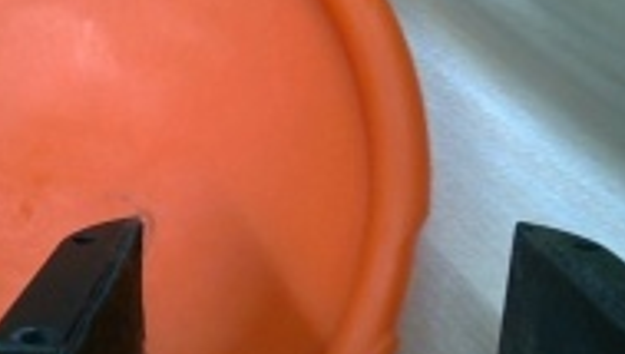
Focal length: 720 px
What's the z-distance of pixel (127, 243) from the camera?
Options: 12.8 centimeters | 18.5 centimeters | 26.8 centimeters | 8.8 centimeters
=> 8.8 centimeters
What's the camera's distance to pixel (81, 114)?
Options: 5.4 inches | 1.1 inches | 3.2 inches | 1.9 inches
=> 5.4 inches
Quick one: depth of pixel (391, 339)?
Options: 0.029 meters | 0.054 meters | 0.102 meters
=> 0.102 meters
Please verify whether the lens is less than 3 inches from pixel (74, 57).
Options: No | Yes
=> No
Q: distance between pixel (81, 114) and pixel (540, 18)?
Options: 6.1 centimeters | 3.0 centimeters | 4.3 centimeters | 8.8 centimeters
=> 8.8 centimeters
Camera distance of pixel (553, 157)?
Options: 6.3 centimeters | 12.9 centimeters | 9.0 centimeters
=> 12.9 centimeters
